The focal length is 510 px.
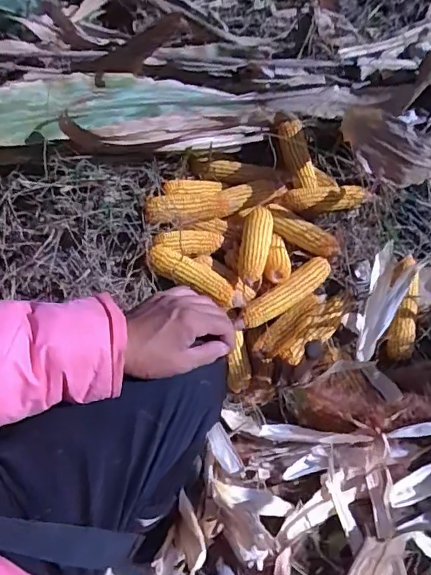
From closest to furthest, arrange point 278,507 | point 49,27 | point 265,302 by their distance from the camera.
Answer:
point 278,507 → point 265,302 → point 49,27

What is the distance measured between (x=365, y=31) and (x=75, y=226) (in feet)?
3.153

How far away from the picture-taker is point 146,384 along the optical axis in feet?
1.493

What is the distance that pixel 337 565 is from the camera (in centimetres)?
76.5

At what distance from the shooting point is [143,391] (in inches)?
17.89

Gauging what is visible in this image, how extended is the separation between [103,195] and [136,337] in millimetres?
590

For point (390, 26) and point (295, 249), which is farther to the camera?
point (390, 26)

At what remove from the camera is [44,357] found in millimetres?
390

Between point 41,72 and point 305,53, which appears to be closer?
point 41,72

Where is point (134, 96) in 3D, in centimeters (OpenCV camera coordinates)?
(-15.3, -36.1, 97.5)

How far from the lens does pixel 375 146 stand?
2.958 ft

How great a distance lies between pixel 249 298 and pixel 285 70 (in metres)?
0.542

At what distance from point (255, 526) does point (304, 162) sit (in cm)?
70.5

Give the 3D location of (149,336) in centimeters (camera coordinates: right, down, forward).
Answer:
(-5.7, 4.2, 43.7)

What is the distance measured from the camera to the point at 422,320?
103.5 cm

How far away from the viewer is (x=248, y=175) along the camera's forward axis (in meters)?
1.067

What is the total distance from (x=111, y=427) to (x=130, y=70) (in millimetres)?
746

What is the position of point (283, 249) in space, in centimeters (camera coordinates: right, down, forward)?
(12.7, -7.1, 96.8)

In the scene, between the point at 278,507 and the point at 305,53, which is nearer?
the point at 278,507

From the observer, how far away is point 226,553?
73.5cm

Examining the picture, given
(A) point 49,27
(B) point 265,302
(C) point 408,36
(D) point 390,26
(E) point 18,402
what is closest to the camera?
(E) point 18,402

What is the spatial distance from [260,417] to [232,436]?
66 mm

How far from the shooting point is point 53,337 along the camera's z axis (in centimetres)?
39.1
